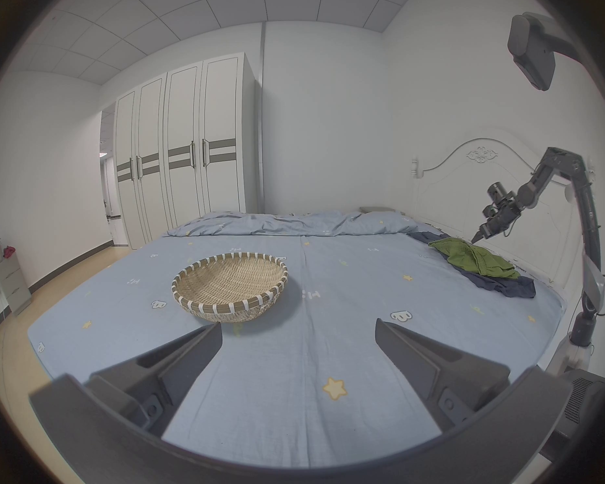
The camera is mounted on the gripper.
1. Determine whether the point at x=213, y=180 or the point at x=277, y=361 is closer to the camera.
a) the point at x=213, y=180
b) the point at x=277, y=361
b
2. Please tell me the depth of the point at x=221, y=187 as seen from the camera.
a) 2.2 m
b) 6.4 m
c) 1.3 m
d) 3.8 m
c
3. Which is nearest the camera out of the point at x=225, y=327 and the point at x=176, y=185?
a) the point at x=176, y=185
b) the point at x=225, y=327
b
4. From the viewpoint of this shot, is the point at x=375, y=356 under 0.11 m away?
a) Yes
b) No
b
5. What depth does the camera see the point at x=276, y=157 at?
a) 1.7 m
b) 0.4 m
c) 0.8 m
a
